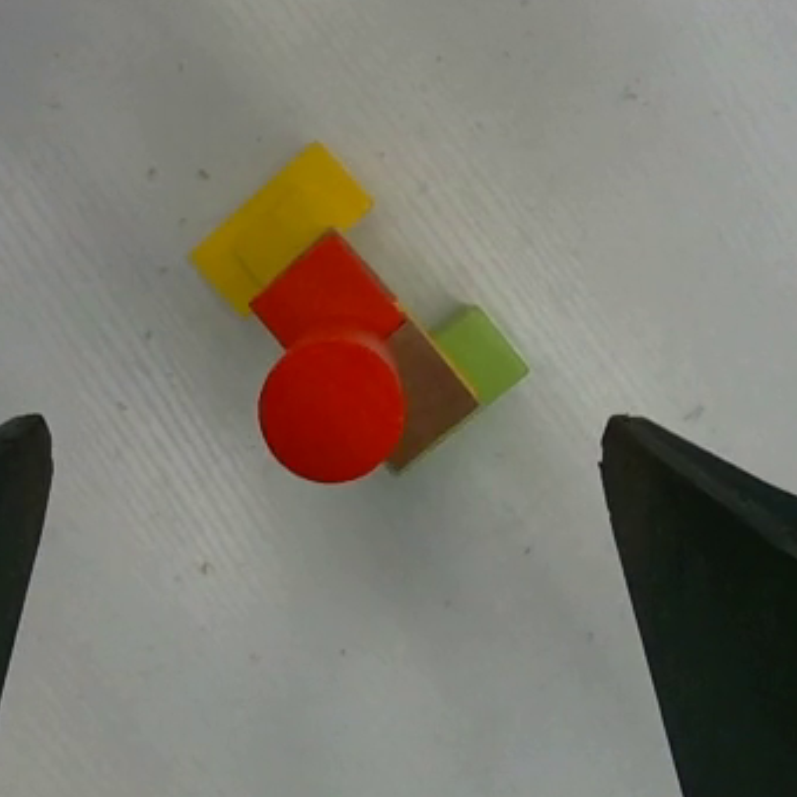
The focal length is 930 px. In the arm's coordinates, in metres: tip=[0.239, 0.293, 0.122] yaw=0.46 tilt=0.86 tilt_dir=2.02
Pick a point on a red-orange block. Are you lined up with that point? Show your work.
Red-orange block: pixel (327, 291)
Going straight down, the gripper lands at: (333, 393)
Error right in the picture: about -0.001 m
Error up in the picture: about 0.021 m
Picture right, in the arm's axes = (cos(yaw), sin(yaw)) = (cos(0.46), sin(0.46)) = (0.896, 0.444)
Picture up, in the arm's axes = (-sin(yaw), cos(yaw)) = (-0.444, 0.896)
Move = error right * picture right + error up * picture up = -0.001 * (0.896, 0.444) + 0.021 * (-0.444, 0.896) = (-0.010, 0.018) m
New position = tip + move = (0.239, 0.293) + (-0.010, 0.018) = (0.229, 0.311) m
Distance to move = sqrt((-0.010)^2 + 0.018^2) = 0.021 m
Lined up (within 0.02 m)? 0.021 >= 0.02, so no
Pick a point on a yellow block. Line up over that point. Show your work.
Yellow block: pixel (310, 198)
Going straight down, the gripper lands at: (333, 393)
Error right in the picture: about -0.006 m
Error up in the picture: about 0.046 m
Picture right, in the arm's axes = (cos(yaw), sin(yaw)) = (cos(0.46), sin(0.46)) = (0.896, 0.444)
Picture up, in the arm's axes = (-sin(yaw), cos(yaw)) = (-0.444, 0.896)
Move = error right * picture right + error up * picture up = -0.006 * (0.896, 0.444) + 0.046 * (-0.444, 0.896) = (-0.026, 0.039) m
New position = tip + move = (0.239, 0.293) + (-0.026, 0.039) = (0.213, 0.332) m
Distance to move = sqrt((-0.026)^2 + 0.039^2) = 0.047 m
Already lined up (within 0.02 m)? 0.047 >= 0.02, so no
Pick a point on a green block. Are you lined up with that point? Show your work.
Green block: pixel (467, 338)
Going straight down, the gripper lands at: (333, 393)
Error right in the picture: about 0.038 m
Error up in the picture: about 0.007 m
Picture right, in the arm's axes = (cos(yaw), sin(yaw)) = (cos(0.46), sin(0.46)) = (0.896, 0.444)
Picture up, in the arm's axes = (-sin(yaw), cos(yaw)) = (-0.444, 0.896)
Move = error right * picture right + error up * picture up = 0.038 * (0.896, 0.444) + 0.007 * (-0.444, 0.896) = (0.031, 0.023) m
New position = tip + move = (0.239, 0.293) + (0.031, 0.023) = (0.270, 0.316) m
Distance to move = sqrt(0.031^2 + 0.023^2) = 0.039 m
Lined up (within 0.02 m)? 0.039 >= 0.02, so no
